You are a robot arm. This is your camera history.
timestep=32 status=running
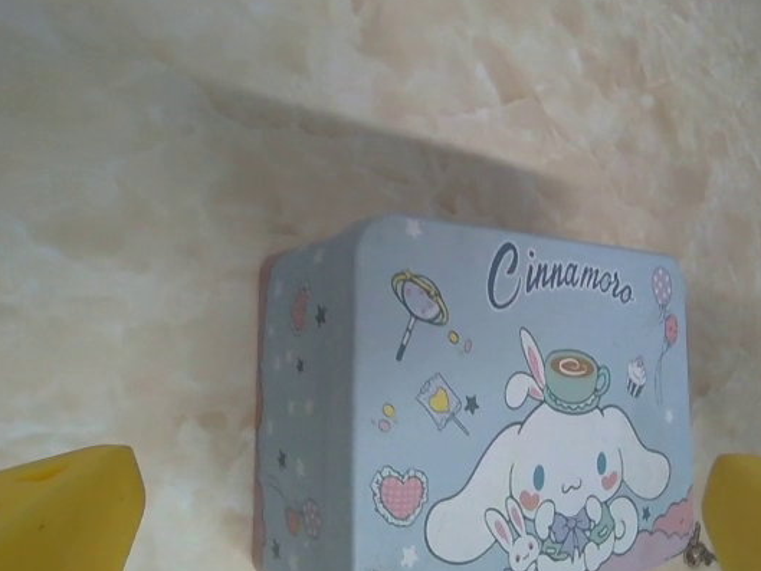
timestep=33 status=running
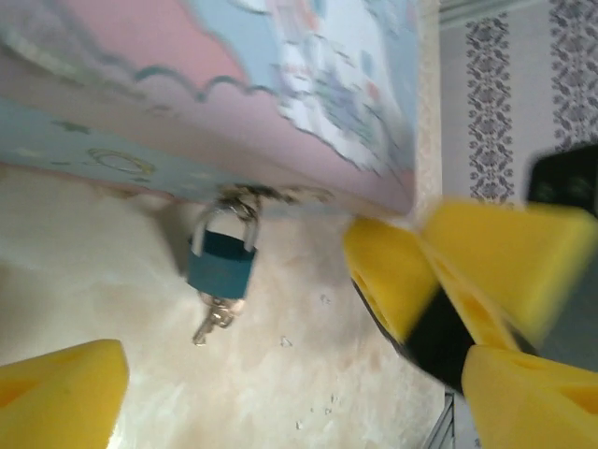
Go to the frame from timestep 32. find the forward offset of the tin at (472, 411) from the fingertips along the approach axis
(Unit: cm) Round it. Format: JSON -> {"value_cm": 7}
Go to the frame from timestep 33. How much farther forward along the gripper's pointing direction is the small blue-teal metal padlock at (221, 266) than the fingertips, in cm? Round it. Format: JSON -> {"value_cm": 4}
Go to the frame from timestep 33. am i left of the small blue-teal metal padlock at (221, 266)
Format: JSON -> {"value": false}
